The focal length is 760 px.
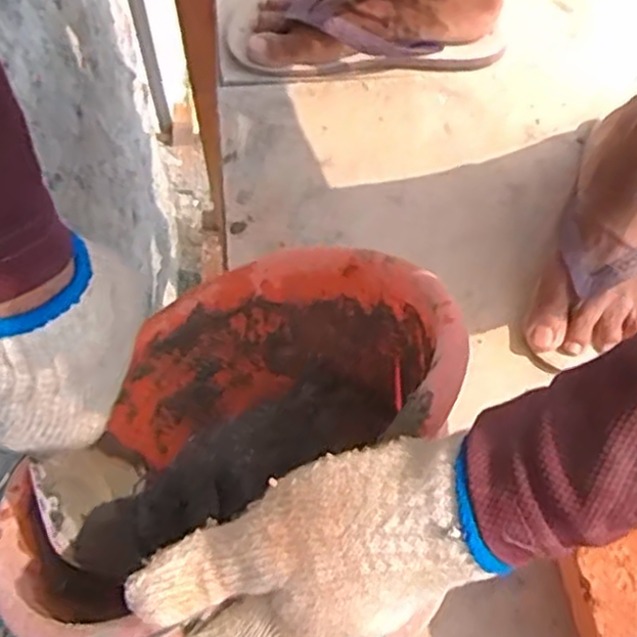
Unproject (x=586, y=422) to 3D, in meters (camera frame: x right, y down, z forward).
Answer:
(0.086, 0.033, 0.238)

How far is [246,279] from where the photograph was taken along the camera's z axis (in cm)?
46.4

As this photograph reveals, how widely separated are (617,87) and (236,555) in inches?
23.35

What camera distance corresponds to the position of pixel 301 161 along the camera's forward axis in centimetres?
65.6

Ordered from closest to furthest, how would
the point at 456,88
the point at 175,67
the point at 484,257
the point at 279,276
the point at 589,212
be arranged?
the point at 279,276 → the point at 589,212 → the point at 484,257 → the point at 456,88 → the point at 175,67

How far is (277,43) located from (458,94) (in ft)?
0.549

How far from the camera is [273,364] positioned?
489 mm

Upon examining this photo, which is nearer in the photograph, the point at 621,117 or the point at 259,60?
the point at 621,117

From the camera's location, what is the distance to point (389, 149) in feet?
2.161

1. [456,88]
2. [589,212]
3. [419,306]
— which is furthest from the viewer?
[456,88]

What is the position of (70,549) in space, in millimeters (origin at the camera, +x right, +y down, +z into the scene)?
(-123, 115, 380)

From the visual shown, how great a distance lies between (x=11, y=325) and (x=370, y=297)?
0.237 m

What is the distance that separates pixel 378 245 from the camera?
626mm

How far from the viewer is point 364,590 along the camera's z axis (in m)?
0.259

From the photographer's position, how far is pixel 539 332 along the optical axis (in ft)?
1.857

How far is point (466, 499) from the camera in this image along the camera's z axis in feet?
0.819

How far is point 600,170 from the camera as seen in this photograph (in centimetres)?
56.4

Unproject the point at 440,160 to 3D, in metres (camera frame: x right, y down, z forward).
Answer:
(0.107, -0.138, 0.657)

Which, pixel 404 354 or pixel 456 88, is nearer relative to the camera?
pixel 404 354

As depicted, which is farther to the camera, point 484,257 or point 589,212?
point 484,257

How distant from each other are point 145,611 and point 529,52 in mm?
611

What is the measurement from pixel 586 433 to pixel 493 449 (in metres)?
0.033

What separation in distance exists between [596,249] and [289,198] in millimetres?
251
